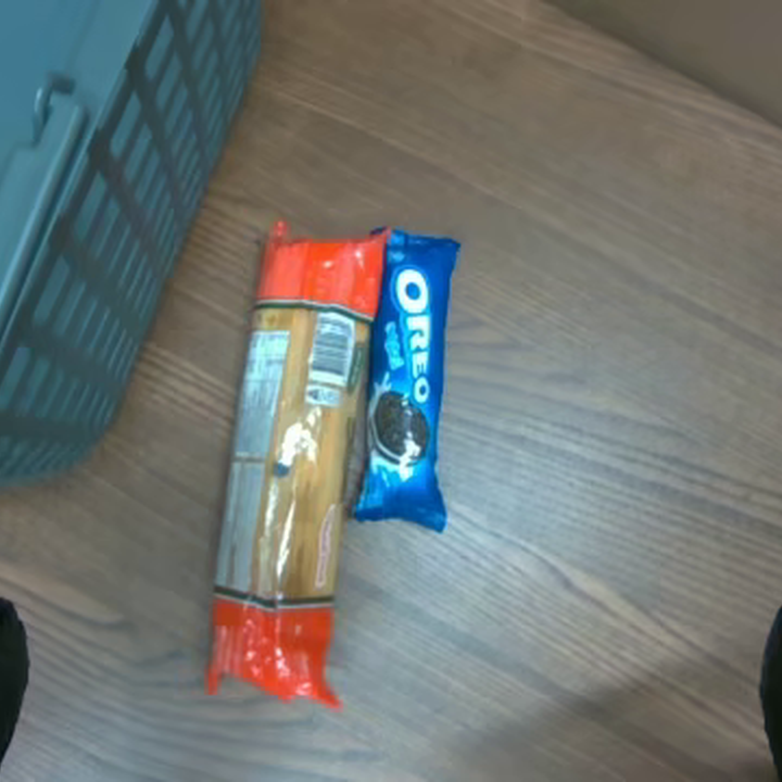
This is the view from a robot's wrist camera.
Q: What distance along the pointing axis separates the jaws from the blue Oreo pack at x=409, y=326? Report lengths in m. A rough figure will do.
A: 0.35 m
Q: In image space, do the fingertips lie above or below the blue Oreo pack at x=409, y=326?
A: below
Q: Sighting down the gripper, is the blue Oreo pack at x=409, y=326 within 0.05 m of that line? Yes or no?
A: no
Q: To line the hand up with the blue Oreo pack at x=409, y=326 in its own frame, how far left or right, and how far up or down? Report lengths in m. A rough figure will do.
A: right by 0.01 m and down by 0.09 m
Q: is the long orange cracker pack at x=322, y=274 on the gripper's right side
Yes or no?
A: no
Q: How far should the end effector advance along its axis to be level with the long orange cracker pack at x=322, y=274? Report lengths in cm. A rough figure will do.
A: 36 cm
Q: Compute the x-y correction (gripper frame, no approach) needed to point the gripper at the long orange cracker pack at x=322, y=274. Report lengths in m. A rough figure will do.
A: left by 0.04 m and down by 0.06 m
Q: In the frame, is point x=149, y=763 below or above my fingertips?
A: below
